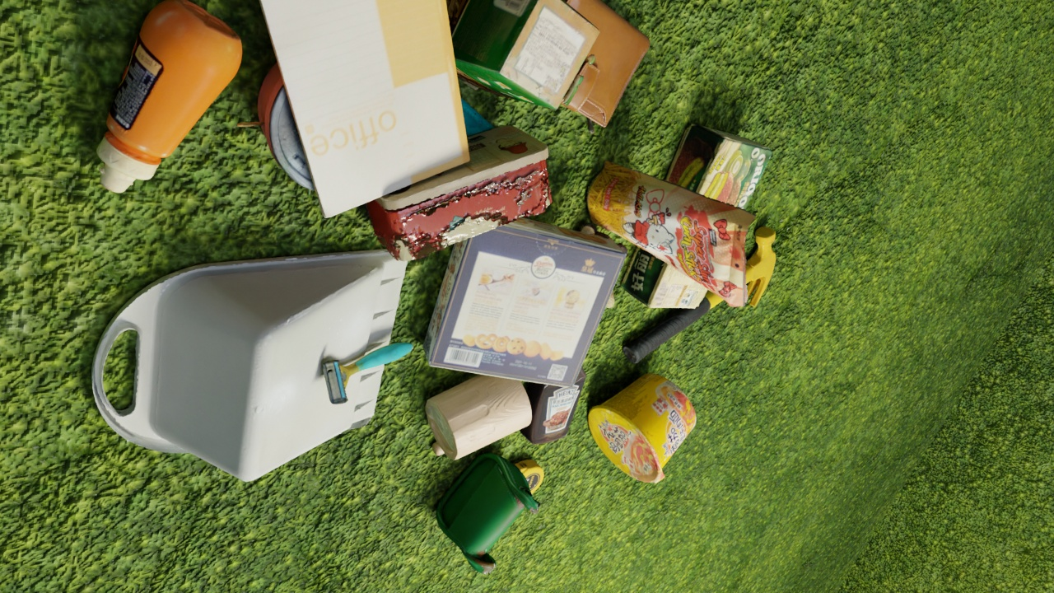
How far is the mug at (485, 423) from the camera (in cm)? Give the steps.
Edge pixels: (433, 445), (529, 399)
Actual span across the line of sight ≈ 13.2 cm
Span in pixels = √((529 − 433)² + (445 − 399)²) = 106 px
Focal length ≈ 760 px
Distance = focal length × actual span ÷ span in pixels = 760 × 13.2 ÷ 106 = 94.6 cm
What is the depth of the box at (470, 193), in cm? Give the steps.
Edge pixels: (371, 223), (547, 158)
Actual span across the line of sight ≈ 18.0 cm
Span in pixels = √((547 − 371)² + (223 − 158)²) = 188 px
Distance = focal length × actual span ÷ span in pixels = 760 × 18.0 ÷ 188 = 72.8 cm
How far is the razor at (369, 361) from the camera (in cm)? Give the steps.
Edge pixels: (322, 373), (412, 348)
Actual span across the line of sight ≈ 9.5 cm
Span in pixels = √((412 − 322)² + (373 − 348)²) = 93 px
Distance = focal length × actual span ÷ span in pixels = 760 × 9.5 ÷ 93 = 77.6 cm
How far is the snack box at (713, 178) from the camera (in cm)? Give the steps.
Edge pixels: (732, 134), (655, 307)
Actual span across the line of sight ≈ 25.1 cm
Span in pixels = √((732 − 655)² + (307 − 134)²) = 189 px
Distance = focal length × actual span ÷ span in pixels = 760 × 25.1 ÷ 189 = 100.9 cm
